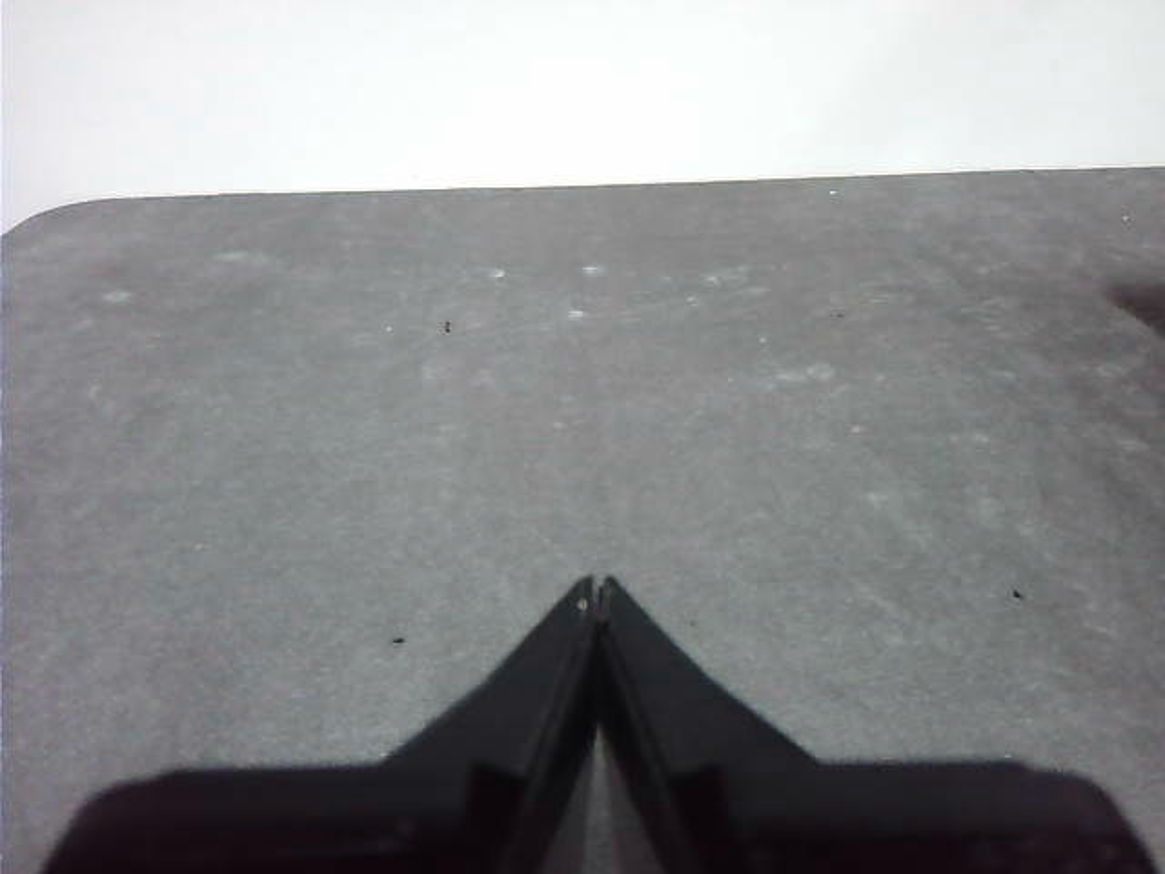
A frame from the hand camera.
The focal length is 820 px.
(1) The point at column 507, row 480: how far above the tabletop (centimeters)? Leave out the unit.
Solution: 0.0
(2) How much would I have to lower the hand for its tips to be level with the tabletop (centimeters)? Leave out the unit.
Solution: 11.5
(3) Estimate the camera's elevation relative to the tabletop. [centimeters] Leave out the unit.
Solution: 21.0
